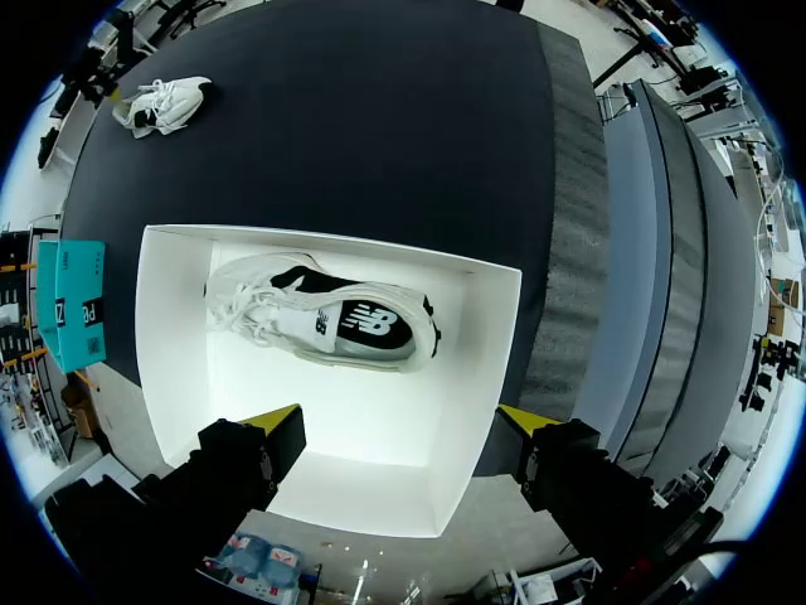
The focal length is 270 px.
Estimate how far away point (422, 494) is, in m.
0.301
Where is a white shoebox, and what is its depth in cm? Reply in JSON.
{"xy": [384, 466], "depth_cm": 35.0}
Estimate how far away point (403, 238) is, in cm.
32.3
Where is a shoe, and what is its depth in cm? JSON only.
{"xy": [281, 301], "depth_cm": 24.3}
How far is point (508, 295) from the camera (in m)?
0.205
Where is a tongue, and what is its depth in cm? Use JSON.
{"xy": [315, 328], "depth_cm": 24.6}
